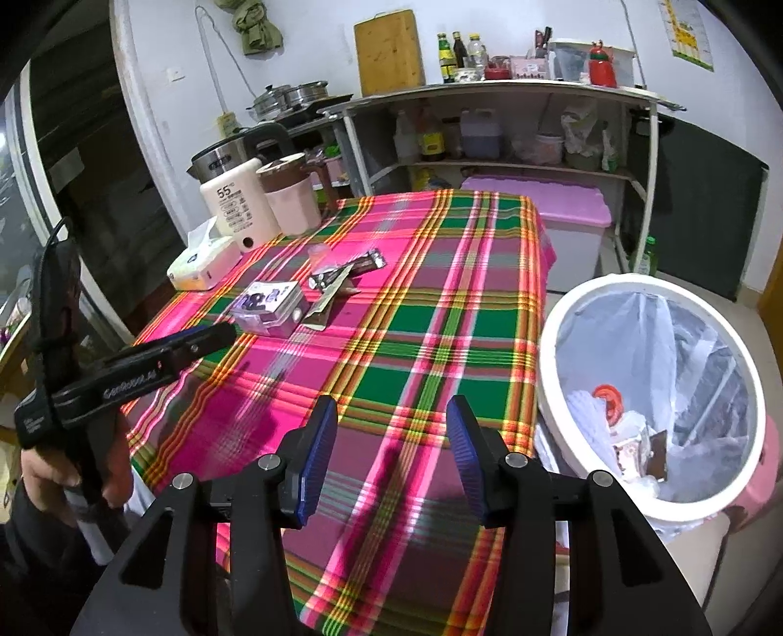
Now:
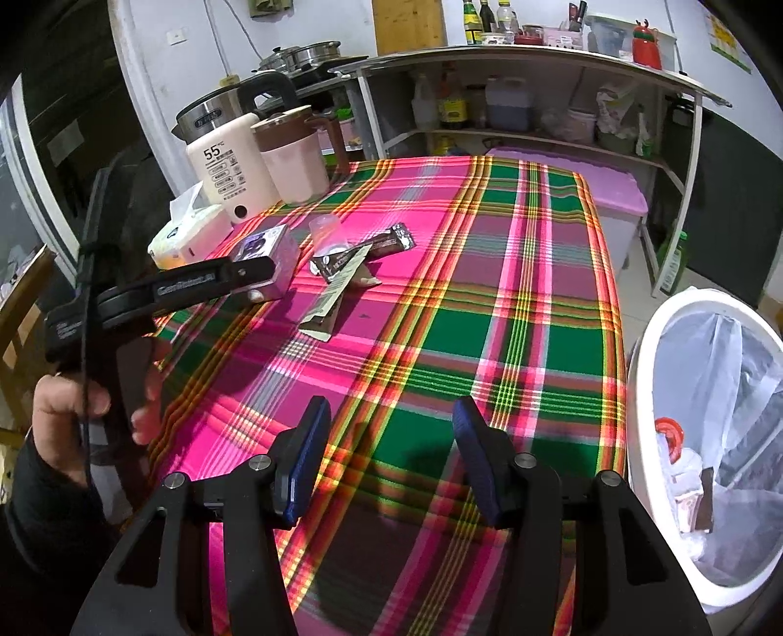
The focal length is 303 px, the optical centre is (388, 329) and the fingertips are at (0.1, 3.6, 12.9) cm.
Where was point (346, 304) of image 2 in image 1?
[336, 306]
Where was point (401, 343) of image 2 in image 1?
[373, 328]
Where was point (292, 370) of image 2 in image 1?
[298, 350]
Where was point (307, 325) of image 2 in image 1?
[308, 319]
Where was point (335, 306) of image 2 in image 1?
[328, 306]
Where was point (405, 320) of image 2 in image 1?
[376, 314]
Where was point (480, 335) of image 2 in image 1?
[427, 319]
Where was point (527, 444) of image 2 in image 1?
[456, 384]
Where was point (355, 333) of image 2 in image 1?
[341, 325]
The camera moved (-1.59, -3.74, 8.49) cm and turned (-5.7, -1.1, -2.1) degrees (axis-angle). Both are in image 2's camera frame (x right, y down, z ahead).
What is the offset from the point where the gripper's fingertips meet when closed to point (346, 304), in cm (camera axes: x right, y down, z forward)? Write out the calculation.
In image 1: (336, 306)
Lens distortion: small
Corrected for the turn = (336, 306) rotated by (5.7, 1.1, 2.1) degrees = (343, 274)
Parallax in y = 274 − 304 = -30 px
Pixels from centre = 274 − 329 = -55 px
Depth = (focal length × move down − pixels from centre × move ahead) / parallax = (303 × (-3.74) − (-55) × 8.49) / (-30) = (-1133.22 − (-466.95)) / (-30) = -666.27 / (-30) = 22.2 cm
Right of the camera = (x − centre x) × depth / focal length = (346 − 388) × 22.2 / 303 = -3.1 cm
Down from the camera = (y − centre y) × depth / focal length = (304 − 329) × 22.2 / 303 = -1.8 cm
Offset = (right, down, depth) − fingertips = (-3.1, -1.8, 22.2) − (0.1, 3.6, 12.9) = (-3.2, -5.4, 9.3) cm
Is that point where the fingertips would close? no
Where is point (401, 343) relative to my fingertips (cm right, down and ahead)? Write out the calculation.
In image 1: (373, 328)
Lens distortion: small
Corrected for the turn = (373, 328) rotated by (5.7, 1.1, 2.1) degrees = (379, 297)
Parallax in y = 297 − 343 = -46 px
Pixels from centre = 297 − 329 = -32 px
Depth = (focal length × move down − pixels from centre × move ahead) / parallax = (303 × (-3.74) − (-32) × 8.49) / (-46) = (-1133.22 − (-271.68)) / (-46) = -861.54 / (-46) = 18.7 cm
Right of the camera = (x − centre x) × depth / focal length = (401 − 388) × 18.7 / 303 = 0.8 cm
Down from the camera = (y − centre y) × depth / focal length = (343 − 329) × 18.7 / 303 = 0.9 cm
Offset = (right, down, depth) − fingertips = (0.8, 0.9, 18.7) − (0.1, 3.6, 12.9) = (0.7, -2.7, 5.8) cm
Is that point where the fingertips would close? no
